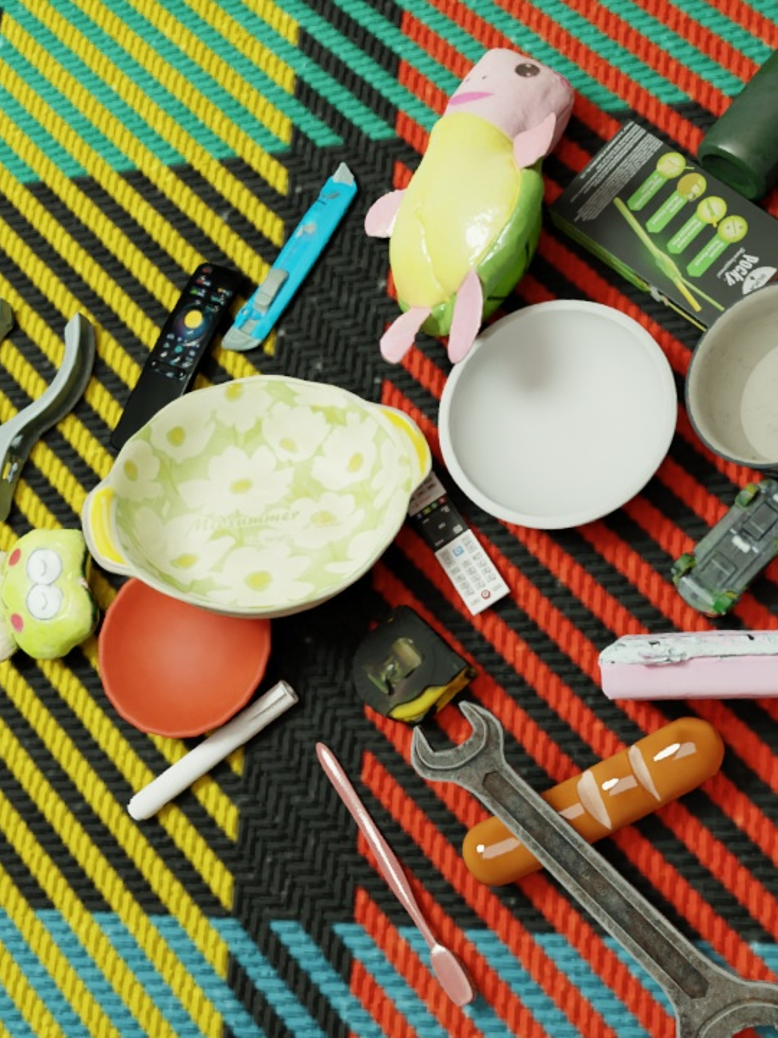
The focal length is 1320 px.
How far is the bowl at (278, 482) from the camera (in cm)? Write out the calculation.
Edges: (89, 493), (415, 491)
Physical size ~ 20.7 cm
Size in pixels = sqrt((415 - 89)**2 + (493 - 491)**2) = 326 px
Distance = focal length * physical size / size in pixels = 1320 * 20.7 / 326 = 83.8 cm
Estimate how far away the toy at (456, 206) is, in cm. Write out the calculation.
Edges: (569, 83), (380, 352)
Physical size ~ 21.4 cm
Size in pixels = sqrt((569 - 380)**2 + (352 - 83)**2) = 329 px
Distance = focal length * physical size / size in pixels = 1320 * 21.4 / 329 = 85.9 cm
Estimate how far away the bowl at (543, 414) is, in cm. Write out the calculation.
Edges: (439, 414), (678, 414)
Physical size ~ 15.1 cm
Size in pixels = 678 - 439 = 239 px
Distance = focal length * physical size / size in pixels = 1320 * 15.1 / 239 = 83.4 cm
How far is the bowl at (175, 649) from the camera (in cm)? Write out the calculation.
Edges: (99, 630), (261, 680)
Physical size ~ 11.1 cm
Size in pixels = sqrt((261 - 99)**2 + (680 - 630)**2) = 170 px
Distance = focal length * physical size / size in pixels = 1320 * 11.1 / 170 = 86.2 cm
